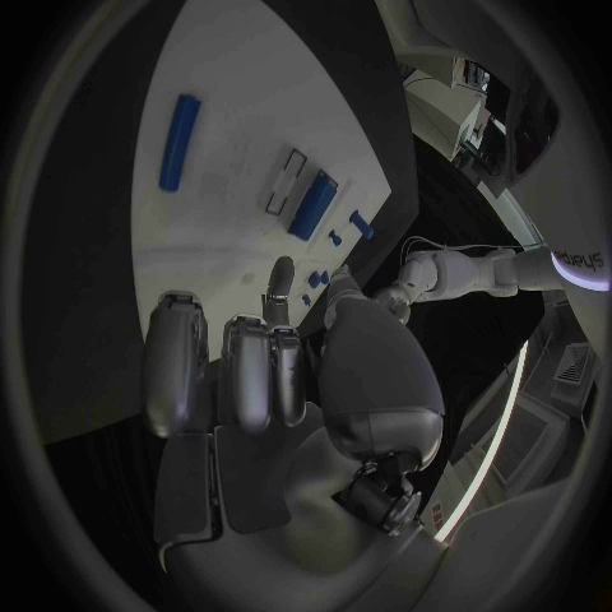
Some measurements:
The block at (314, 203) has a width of 0.027 metres.
